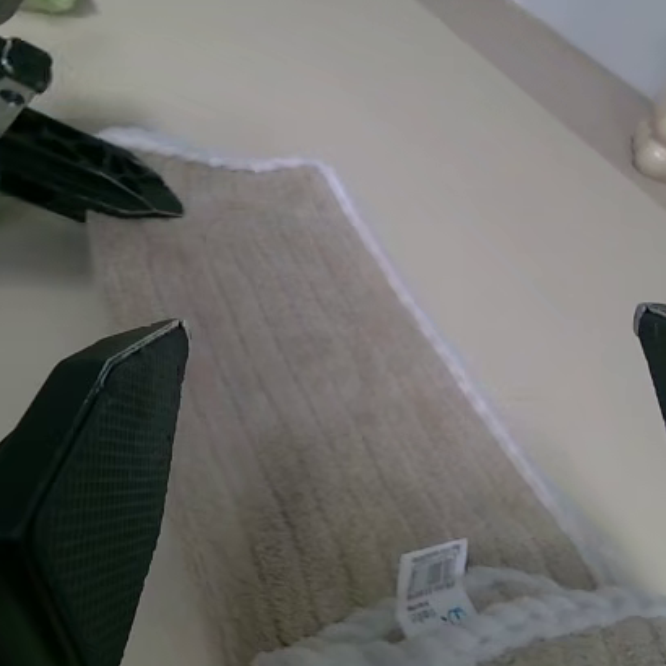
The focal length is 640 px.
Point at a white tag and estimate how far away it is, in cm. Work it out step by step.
Pixel: (432, 580)
Edges: (428, 548), (437, 626)
Apparent size = sqrt((437 - 428)^2 + (626 - 548)^2) = 79 px
True size: about 2.1 cm
Distance from the camera = focal length * true size / apparent size = 640 * 2.1 / 79 = 17.0 cm
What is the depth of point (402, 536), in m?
0.187
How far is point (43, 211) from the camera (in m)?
0.248
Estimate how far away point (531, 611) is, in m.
0.177
